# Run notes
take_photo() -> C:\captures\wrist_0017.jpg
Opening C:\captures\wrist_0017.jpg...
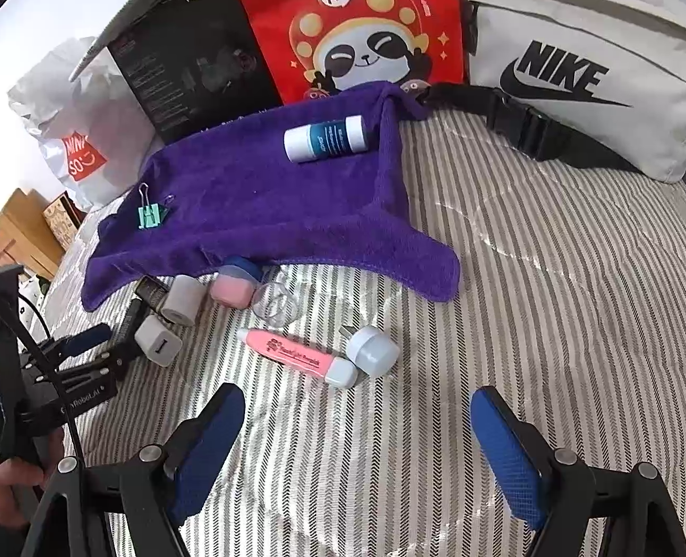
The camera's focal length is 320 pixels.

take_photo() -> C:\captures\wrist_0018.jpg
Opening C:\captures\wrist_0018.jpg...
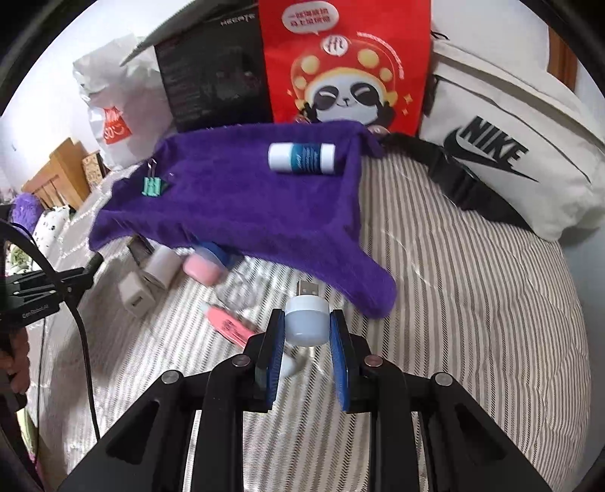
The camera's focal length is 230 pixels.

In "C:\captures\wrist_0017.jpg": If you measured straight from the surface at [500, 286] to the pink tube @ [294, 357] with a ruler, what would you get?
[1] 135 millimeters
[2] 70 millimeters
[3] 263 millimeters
[1]
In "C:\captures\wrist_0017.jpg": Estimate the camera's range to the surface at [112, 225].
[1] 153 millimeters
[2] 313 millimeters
[2]
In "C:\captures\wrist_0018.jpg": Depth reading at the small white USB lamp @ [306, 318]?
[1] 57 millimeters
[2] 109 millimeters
[2]
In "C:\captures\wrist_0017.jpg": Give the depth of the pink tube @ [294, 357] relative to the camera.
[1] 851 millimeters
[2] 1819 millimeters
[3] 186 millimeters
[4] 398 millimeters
[3]
